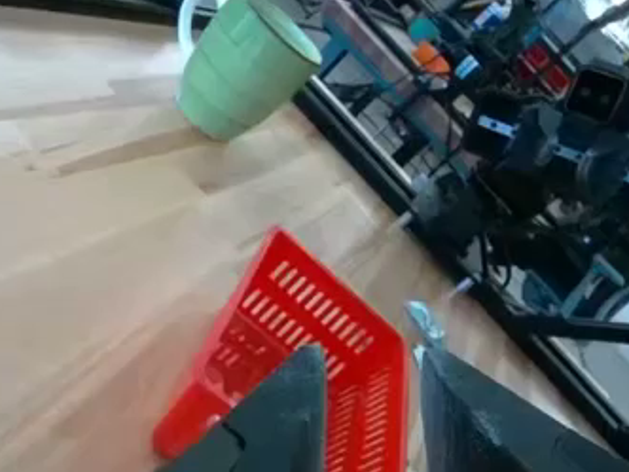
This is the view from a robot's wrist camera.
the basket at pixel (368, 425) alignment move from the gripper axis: right: 1.3 cm, down: 13.6 cm
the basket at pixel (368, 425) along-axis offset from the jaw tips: 19.0 cm
